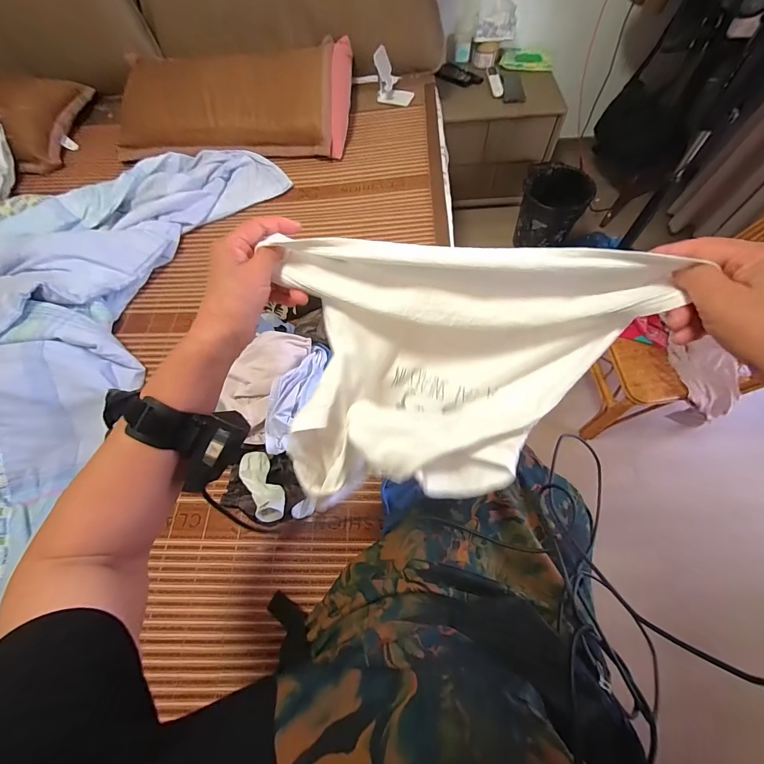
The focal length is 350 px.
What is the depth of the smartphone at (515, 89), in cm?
128.9
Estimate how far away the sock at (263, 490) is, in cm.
62.5
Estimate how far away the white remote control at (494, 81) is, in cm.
130.2
